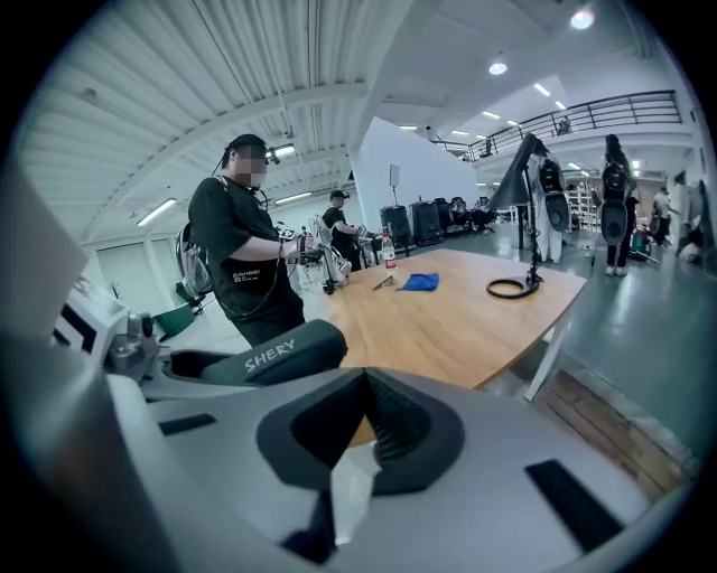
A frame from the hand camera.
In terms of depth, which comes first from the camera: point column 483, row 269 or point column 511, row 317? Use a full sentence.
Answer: Of point column 483, row 269 and point column 511, row 317, the shallower in depth is point column 511, row 317.
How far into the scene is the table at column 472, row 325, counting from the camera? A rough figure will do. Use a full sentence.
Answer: Along the camera's viewing axis, the table at column 472, row 325 is 394 mm out.
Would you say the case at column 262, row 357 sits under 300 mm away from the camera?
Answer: yes
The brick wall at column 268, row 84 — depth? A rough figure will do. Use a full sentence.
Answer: This image doesn't seem to have a brick wall in it.
